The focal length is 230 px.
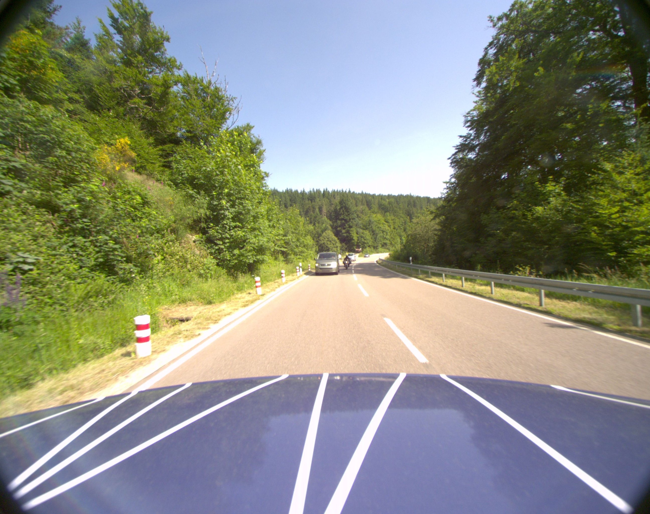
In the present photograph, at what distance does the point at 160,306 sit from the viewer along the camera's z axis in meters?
7.30

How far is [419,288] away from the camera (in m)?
11.0

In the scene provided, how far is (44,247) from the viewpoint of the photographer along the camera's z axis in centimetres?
602

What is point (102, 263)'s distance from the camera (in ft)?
21.3

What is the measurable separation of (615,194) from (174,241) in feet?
59.3

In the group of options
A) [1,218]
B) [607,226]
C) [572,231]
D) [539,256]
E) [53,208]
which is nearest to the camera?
[1,218]

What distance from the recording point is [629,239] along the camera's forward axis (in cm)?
880

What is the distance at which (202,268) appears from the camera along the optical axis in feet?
35.4

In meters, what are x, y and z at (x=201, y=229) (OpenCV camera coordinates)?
(-6.46, -1.58, 11.80)

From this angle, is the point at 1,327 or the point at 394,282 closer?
the point at 1,327

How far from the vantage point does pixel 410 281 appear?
13.9 meters

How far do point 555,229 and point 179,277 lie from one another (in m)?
17.1

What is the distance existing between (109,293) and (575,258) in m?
17.2

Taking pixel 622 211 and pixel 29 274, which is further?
pixel 622 211

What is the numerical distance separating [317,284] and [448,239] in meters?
35.9

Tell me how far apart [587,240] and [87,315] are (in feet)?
54.1

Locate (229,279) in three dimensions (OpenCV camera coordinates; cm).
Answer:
(-512, 105, 1210)

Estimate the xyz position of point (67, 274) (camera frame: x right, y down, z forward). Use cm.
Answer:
(-699, 39, 616)

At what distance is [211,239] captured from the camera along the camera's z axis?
1165 centimetres

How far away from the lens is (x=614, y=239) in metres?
8.88

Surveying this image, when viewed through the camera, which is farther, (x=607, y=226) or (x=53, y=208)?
(x=607, y=226)

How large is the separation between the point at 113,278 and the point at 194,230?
18.4ft

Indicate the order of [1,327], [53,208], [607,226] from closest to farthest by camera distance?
[1,327] → [53,208] → [607,226]
